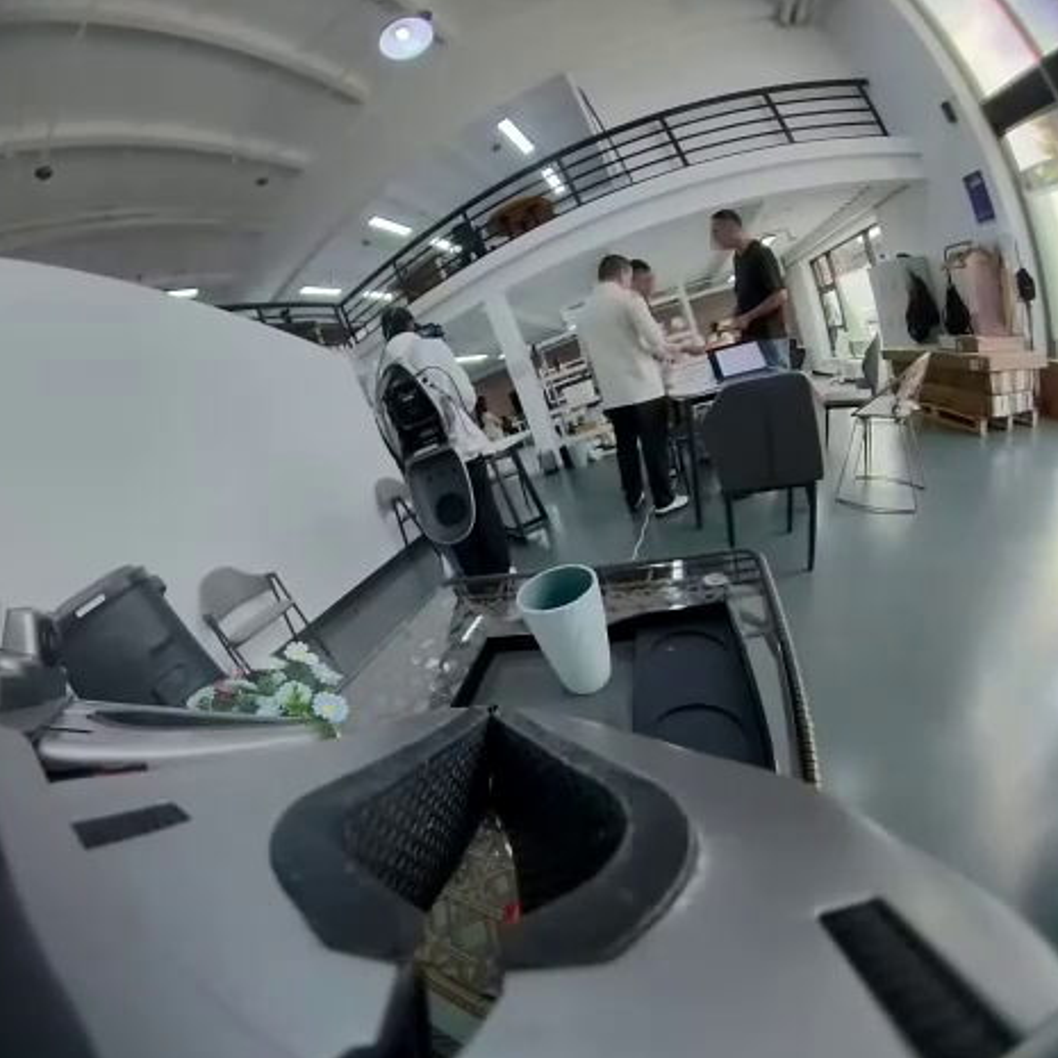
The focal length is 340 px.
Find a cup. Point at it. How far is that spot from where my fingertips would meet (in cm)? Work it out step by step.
Where the fingertips would meet: pixel (467, 699), depth ≈ 10.7 cm
Cup: pixel (567, 626), depth ≈ 29.1 cm
Forward = object depth − fingertip depth = 29.1 − 10.7 = 18.4 cm
Right of the fingertips ≈ 7.6 cm
Down from the fingertips ≈ 2.5 cm
Straight-line distance = √(forward² + right² + down²) = √(18.4² + 7.6² + 2.5²) = 20.1 cm
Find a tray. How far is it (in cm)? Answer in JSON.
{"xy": [697, 685], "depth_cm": 26.2}
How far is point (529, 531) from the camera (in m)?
2.627
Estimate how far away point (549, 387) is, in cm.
401.4
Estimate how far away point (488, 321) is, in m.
4.048
